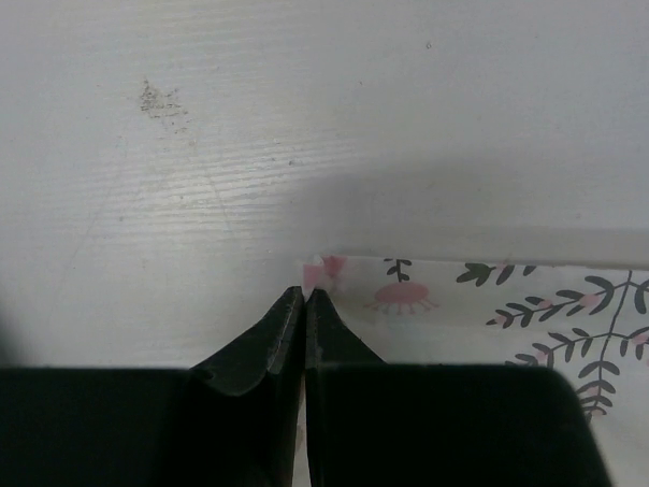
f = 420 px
Operator: depth from camera for the point at x=254, y=1
In metres, please.
Robot: Roughly 0.157 m from the viewpoint.
Operator: Depth estimate for the point at x=642, y=420, please. In metres, please.
Robot: Roughly 0.168 m.
Operator: Estimate the distance between the camera and the point at x=448, y=188. In metres, please.
Robot: 0.165 m.
